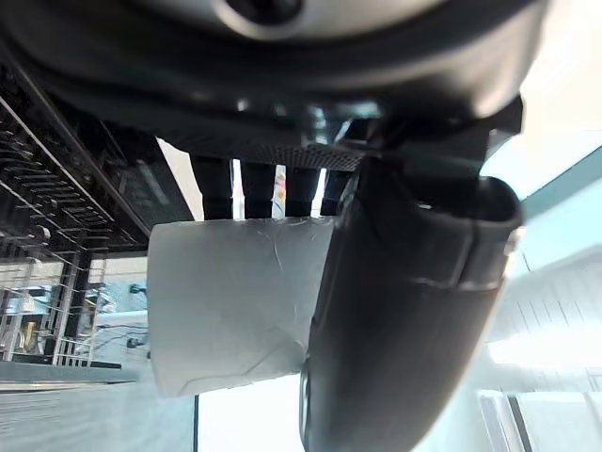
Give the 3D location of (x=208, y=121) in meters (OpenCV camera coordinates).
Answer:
(-0.021, -0.023, 0.057)

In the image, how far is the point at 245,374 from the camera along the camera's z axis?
4.29 inches

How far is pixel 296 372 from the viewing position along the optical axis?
0.11 meters

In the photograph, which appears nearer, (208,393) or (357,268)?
(357,268)

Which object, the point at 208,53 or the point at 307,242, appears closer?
the point at 208,53

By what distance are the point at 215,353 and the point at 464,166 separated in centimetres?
10.3

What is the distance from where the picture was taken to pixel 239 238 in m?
0.12

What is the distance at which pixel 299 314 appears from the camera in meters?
0.12

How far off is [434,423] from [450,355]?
27 mm

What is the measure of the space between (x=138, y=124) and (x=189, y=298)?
71 mm

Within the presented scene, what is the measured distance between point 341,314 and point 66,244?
868 millimetres

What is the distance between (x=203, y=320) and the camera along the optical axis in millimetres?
110

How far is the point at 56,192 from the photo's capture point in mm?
531

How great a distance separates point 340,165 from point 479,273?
0.06m

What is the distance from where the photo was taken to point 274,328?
0.12 m

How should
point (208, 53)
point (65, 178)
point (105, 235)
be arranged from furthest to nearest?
point (105, 235) → point (65, 178) → point (208, 53)

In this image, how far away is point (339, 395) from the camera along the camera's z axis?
0.07 meters

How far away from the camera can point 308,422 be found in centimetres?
8.4

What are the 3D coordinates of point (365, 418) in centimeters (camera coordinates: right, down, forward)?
(1.3, 4.5, 7.1)

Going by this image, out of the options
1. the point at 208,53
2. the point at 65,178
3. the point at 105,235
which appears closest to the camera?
the point at 208,53

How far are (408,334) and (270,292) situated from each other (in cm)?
7.2

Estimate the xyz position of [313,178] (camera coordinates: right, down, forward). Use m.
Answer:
(0.000, -0.027, 0.131)

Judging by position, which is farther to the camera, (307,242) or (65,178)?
(65,178)
